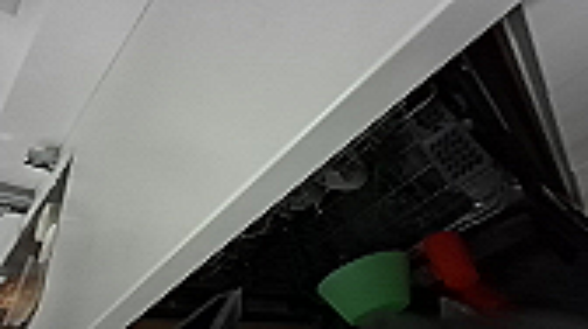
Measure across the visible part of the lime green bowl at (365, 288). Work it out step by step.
True span: about 16.4 cm
Edges: (328, 301), (407, 274)
Span in the image = sqrt((407 - 328)^2 + (301 - 274)^2) = 83 px
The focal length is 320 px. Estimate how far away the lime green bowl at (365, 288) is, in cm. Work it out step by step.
Depth = focal length * true span / span in the image = 320 * 16.4 / 83 = 63.2 cm
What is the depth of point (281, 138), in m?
0.218
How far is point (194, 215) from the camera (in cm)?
27.2
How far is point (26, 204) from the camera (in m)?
1.004
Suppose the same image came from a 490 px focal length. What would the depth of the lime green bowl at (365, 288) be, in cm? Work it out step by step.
Depth = focal length * true span / span in the image = 490 * 16.4 / 83 = 96.8 cm
